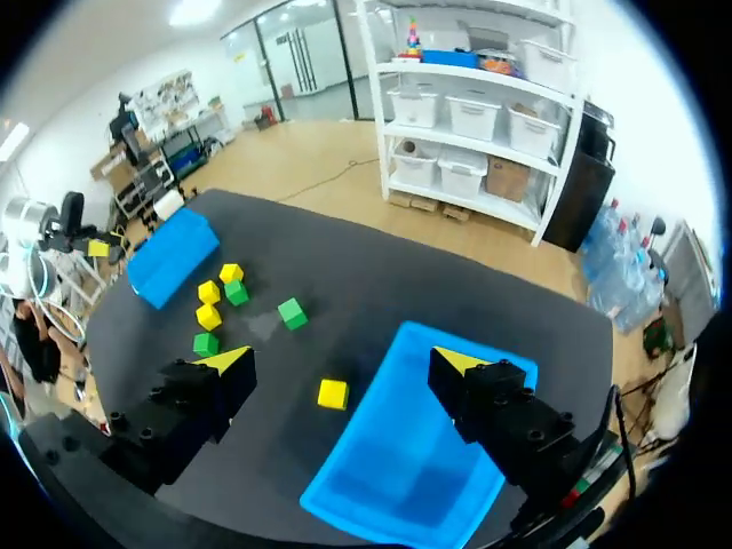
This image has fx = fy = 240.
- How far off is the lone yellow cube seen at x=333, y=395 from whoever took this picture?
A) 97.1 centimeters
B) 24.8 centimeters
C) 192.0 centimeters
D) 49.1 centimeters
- B
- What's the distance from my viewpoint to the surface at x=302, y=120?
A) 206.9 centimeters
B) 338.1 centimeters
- B
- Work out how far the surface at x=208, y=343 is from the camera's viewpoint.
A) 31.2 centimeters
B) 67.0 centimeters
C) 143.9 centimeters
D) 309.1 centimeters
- A
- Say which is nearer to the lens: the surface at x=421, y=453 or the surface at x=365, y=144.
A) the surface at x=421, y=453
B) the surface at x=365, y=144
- A
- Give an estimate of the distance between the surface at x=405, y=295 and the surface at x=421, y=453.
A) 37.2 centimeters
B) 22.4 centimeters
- B
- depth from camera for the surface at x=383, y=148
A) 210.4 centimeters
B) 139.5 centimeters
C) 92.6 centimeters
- B
